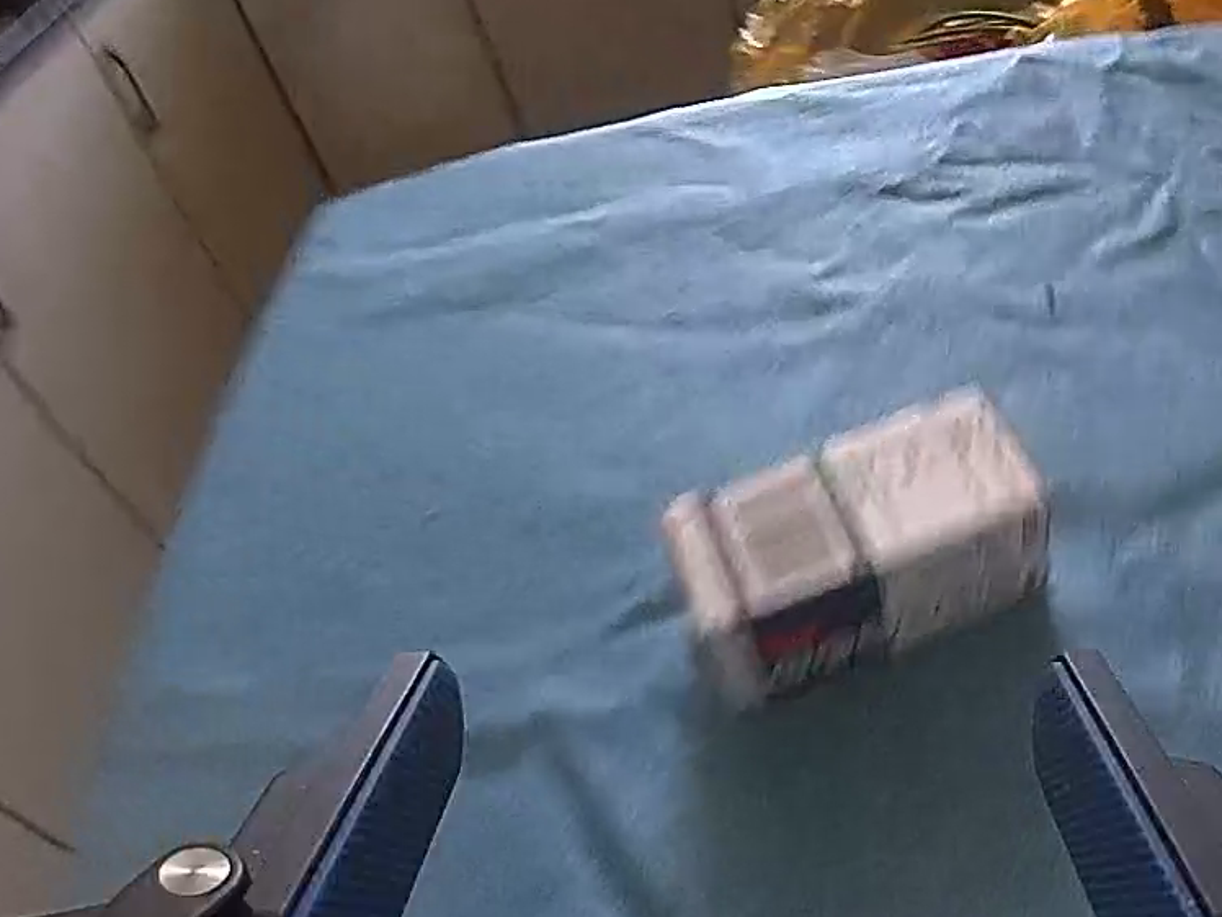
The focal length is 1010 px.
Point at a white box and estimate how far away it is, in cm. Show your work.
Position in the image: (905, 528)
Edges: (687, 614), (1039, 478)
Span in the image = √((1039 - 687)² + (614 - 478)²) = 377 px
Real span ≈ 7.7 cm
Depth = focal length · real span / span in the image = 1010 · 7.7 / 377 = 20.6 cm
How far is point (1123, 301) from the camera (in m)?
0.281
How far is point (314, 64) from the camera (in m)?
1.391
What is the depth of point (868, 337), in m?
0.293
